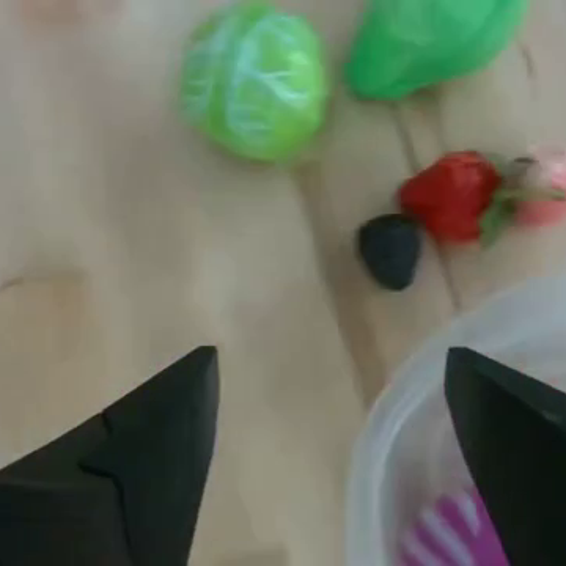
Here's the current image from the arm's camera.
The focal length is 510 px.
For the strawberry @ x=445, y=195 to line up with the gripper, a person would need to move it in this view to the left.
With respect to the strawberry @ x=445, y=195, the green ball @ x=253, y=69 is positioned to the left in the frame.
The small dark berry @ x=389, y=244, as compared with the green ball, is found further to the right in the image.
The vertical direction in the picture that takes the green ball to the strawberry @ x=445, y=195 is down.
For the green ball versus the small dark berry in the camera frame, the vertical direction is up.
